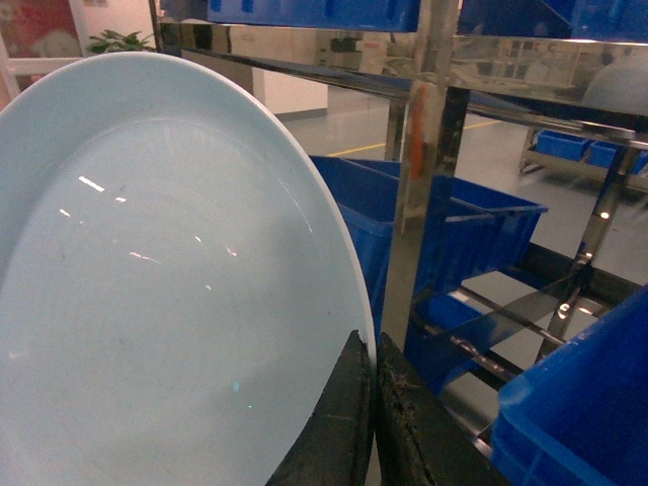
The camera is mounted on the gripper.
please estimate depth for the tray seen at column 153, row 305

Close to 0.134 meters.

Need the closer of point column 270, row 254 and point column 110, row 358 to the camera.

It's point column 270, row 254.

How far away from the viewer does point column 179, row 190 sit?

About 0.132 meters.

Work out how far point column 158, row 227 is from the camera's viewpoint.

0.135 meters from the camera.

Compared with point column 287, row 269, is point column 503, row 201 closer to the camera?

Nope

